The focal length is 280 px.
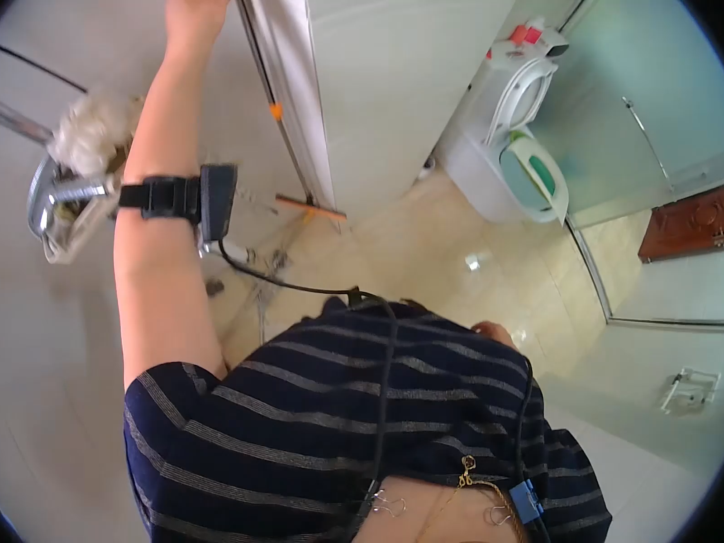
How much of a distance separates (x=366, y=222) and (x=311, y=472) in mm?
1305

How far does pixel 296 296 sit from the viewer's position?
1438mm

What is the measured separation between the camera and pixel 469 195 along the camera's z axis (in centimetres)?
138.8

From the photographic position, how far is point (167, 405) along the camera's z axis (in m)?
0.123

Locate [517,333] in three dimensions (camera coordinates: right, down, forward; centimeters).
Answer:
(93.2, 36.9, 144.4)

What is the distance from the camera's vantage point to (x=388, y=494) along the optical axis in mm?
125

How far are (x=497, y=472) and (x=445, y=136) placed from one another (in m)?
1.321

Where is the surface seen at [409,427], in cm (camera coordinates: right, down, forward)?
(3.5, 11.2, 17.5)

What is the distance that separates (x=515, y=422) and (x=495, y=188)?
1217 mm

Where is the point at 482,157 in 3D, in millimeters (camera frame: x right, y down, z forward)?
(543, -502, 1079)

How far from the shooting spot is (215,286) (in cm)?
129.1

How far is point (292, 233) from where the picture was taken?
1357 millimetres

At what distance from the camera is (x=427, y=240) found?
135.0 cm

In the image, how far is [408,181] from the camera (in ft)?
4.442

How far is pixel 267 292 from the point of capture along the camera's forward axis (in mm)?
1398
